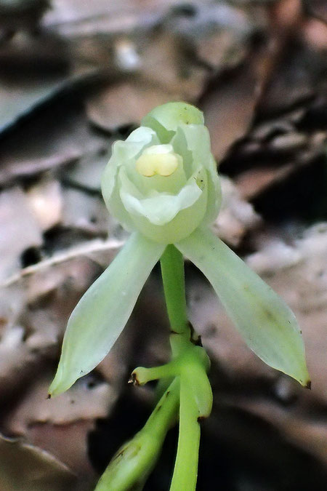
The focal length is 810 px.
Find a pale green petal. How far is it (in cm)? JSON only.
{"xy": [105, 311], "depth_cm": 7.3}
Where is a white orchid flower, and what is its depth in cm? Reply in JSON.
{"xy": [182, 218], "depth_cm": 7.2}
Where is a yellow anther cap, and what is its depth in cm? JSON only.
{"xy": [158, 161], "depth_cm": 7.0}
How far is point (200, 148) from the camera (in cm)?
7.2
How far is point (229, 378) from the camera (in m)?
0.09
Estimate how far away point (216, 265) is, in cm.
7.4
